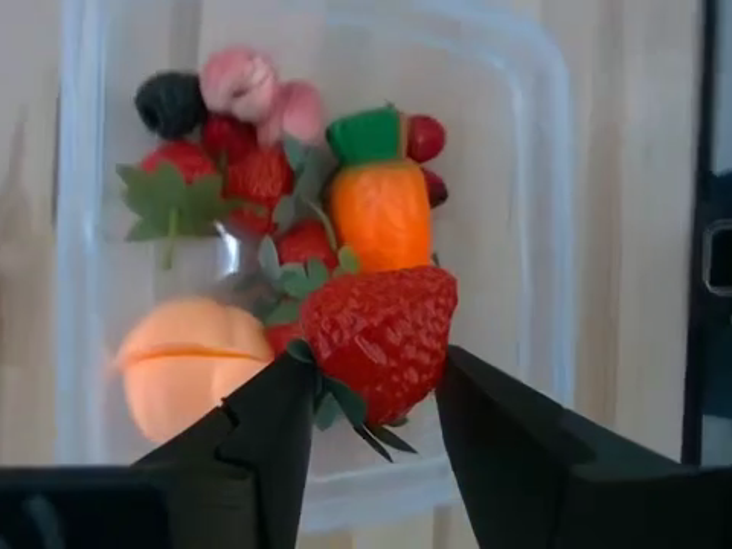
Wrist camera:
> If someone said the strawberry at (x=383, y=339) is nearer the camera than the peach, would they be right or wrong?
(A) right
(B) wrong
(A)
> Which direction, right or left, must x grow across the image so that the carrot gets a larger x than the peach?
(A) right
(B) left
(A)
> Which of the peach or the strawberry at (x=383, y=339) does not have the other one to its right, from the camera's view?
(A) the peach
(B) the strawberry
(B)
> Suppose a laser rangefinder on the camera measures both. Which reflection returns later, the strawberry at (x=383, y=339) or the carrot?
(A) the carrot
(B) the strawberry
(A)
